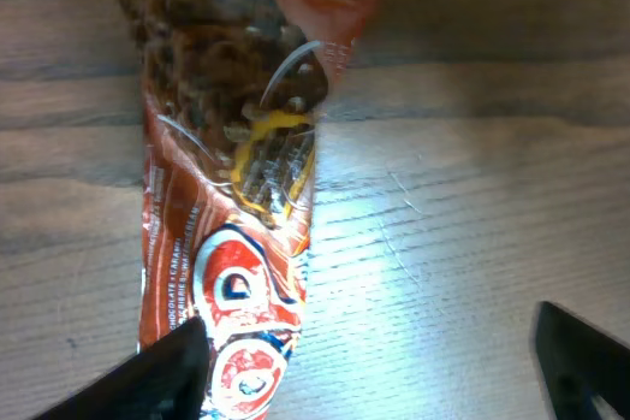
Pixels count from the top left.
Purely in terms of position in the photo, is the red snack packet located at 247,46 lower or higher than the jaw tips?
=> higher
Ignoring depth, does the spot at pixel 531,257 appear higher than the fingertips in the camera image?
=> yes
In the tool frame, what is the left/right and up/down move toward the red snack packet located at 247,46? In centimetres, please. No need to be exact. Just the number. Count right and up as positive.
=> -2, 7
